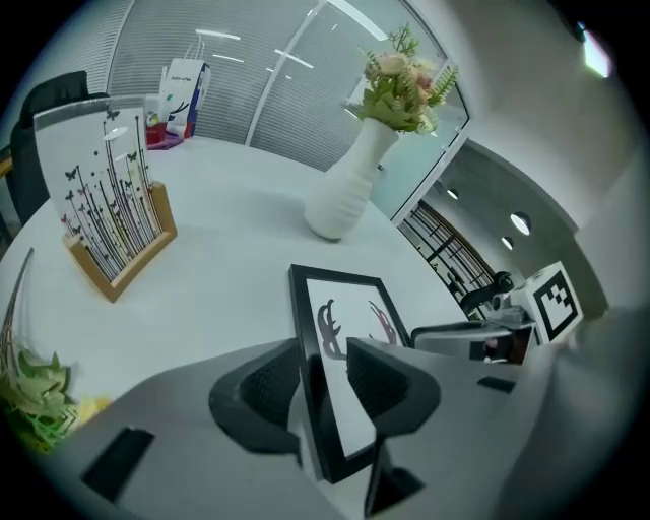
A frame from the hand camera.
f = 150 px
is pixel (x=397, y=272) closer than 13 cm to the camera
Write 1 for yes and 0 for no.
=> 0
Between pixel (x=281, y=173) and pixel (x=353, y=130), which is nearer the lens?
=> Pixel (x=281, y=173).
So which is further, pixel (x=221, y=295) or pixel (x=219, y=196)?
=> Pixel (x=219, y=196).
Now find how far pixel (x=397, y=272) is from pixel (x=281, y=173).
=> 44.3 cm.
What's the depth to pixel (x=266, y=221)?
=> 23.2 cm.
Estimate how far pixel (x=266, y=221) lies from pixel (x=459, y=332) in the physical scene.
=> 29.1 cm.
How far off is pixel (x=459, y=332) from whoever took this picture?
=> 11.7 cm.
